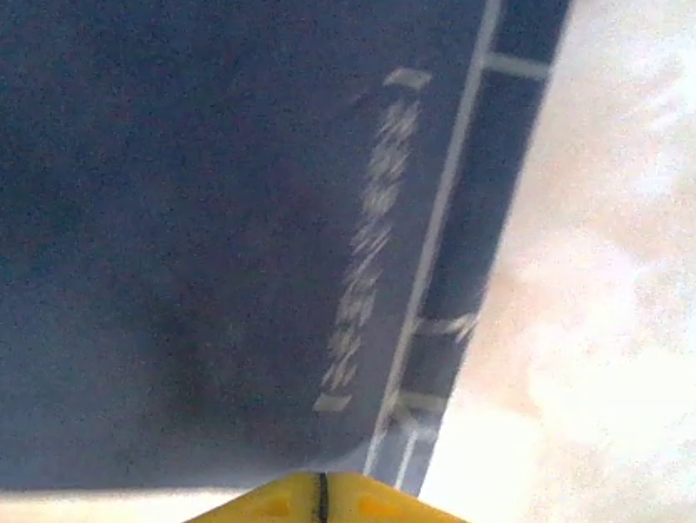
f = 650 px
Query: How far does the surface at (70, 453) sit from the surface at (653, 25)? [cm] Tell me briefly.
Result: Straight line: 10.1 cm.
Query: How much distance separates the camera from the surface at (234, 4)? [cm] Tell me briefly.
Result: Its depth is about 7.4 cm.
Query: Calculate the distance from the surface at (234, 4) to the surface at (625, 109). [cm] Tell me briefly.
Result: I get 5.8 cm.
